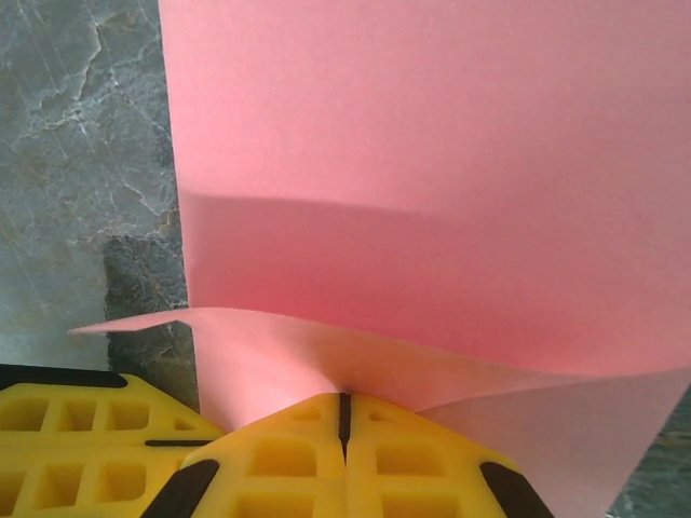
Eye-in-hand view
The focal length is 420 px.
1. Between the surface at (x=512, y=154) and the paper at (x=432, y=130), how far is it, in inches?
0.5 in
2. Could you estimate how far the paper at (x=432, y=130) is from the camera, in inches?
2.6 in
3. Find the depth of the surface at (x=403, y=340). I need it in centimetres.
8.0 cm
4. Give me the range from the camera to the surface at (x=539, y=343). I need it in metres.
0.069 m
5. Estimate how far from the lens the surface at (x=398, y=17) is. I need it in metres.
0.062 m
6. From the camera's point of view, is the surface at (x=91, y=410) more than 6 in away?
nope
